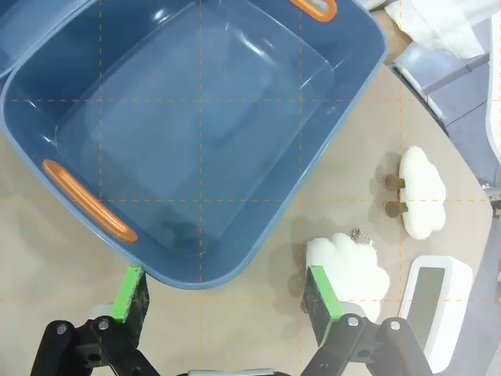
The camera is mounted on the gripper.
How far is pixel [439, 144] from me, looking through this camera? 12.7 inches.
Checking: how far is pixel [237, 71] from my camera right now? 10.3 inches.
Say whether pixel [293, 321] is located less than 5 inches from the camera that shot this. No.
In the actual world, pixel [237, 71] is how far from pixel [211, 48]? 1.5 inches.
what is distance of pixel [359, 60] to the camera 9.4 inches.
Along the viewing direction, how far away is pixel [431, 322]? 9.0 inches.
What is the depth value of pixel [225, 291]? 9.2 inches.
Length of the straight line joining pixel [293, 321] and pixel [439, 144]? 11.6 inches.
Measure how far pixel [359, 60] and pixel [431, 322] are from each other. 10.8 inches.
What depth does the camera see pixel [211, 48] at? 10.2 inches.
